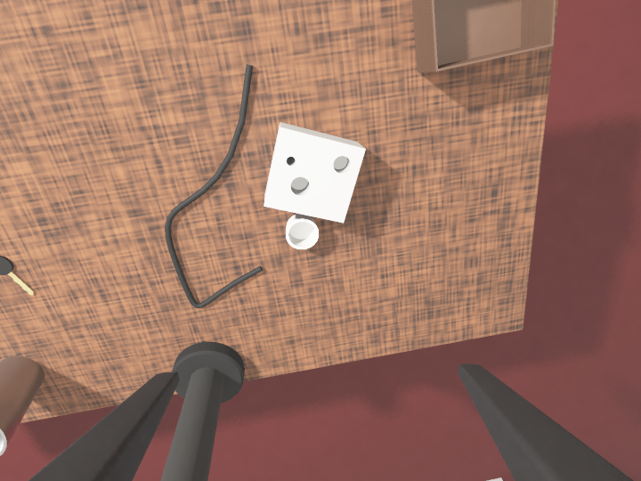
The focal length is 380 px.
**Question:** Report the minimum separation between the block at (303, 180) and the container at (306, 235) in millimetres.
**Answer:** 11

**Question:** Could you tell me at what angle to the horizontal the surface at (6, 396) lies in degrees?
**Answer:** 83

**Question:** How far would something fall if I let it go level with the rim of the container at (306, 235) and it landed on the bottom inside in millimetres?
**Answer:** 19

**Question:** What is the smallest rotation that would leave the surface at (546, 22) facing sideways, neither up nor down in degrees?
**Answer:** 0

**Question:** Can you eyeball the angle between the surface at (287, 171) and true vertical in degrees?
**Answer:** 90

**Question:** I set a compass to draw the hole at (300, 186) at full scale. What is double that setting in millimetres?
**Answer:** 18

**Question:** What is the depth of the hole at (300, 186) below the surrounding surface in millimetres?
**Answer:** 20

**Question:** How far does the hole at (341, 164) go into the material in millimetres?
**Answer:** 17

